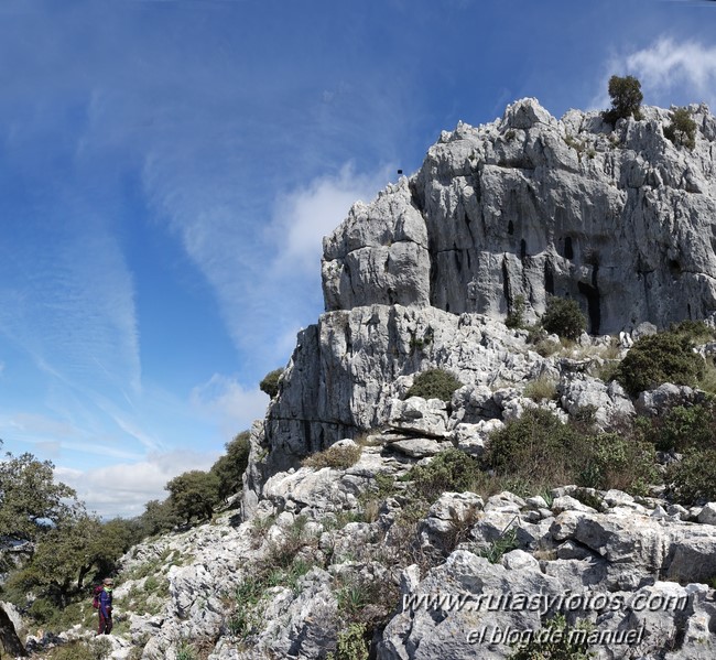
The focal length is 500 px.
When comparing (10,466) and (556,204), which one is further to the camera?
(556,204)

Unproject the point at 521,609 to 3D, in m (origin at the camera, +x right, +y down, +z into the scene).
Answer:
(1.79, 3.05, 5.43)

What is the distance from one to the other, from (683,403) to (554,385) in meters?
4.82

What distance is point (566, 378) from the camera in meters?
16.5

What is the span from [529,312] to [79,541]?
36784mm

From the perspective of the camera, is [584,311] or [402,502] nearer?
[402,502]

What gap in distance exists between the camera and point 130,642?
12453 millimetres

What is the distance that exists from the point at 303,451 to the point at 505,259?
26021 millimetres

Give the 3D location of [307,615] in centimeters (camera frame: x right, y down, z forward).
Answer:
(-72, 409, 712)

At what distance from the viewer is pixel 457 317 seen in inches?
1759

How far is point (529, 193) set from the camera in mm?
46531

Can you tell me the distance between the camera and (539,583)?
558 centimetres

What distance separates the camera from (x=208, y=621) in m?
8.90

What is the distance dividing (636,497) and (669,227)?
4156 cm

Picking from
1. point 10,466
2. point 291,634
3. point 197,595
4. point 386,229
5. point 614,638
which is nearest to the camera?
point 614,638

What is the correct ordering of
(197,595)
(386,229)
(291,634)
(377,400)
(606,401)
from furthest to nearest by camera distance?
(386,229) → (377,400) → (606,401) → (197,595) → (291,634)

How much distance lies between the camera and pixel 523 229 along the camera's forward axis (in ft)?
154

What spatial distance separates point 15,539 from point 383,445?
1513 centimetres

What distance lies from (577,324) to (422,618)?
38.4m

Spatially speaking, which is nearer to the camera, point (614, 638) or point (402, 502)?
point (614, 638)

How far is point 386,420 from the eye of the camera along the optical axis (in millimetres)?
17141

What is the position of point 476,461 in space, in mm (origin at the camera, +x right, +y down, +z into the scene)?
(2815, 3116, 11812)

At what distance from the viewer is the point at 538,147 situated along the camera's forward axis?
46.8 m
